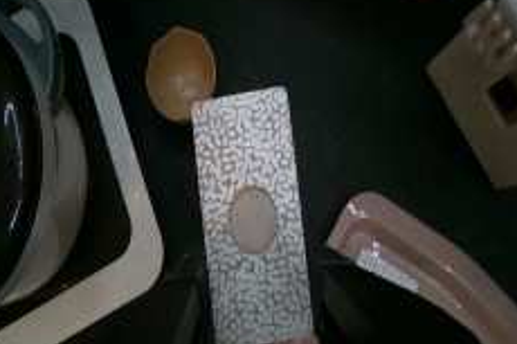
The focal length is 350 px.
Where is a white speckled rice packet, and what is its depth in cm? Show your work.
Pixel: (250, 219)
Opposite edges: (202, 224), (300, 213)
Span in pixels = sqrt((300 - 202)^2 + (224 - 213)^2) = 99 px
True span: about 3.3 cm
Distance from the camera = focal length * true span / span in pixels = 350 * 3.3 / 99 = 11.7 cm
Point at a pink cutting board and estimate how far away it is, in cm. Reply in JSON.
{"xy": [434, 291], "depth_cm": 21.9}
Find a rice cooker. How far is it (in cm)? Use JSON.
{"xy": [19, 133], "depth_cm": 14.2}
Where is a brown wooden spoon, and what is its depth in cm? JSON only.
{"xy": [176, 70], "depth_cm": 22.5}
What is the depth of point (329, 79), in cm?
23.8
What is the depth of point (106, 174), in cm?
22.5
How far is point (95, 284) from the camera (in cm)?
21.9
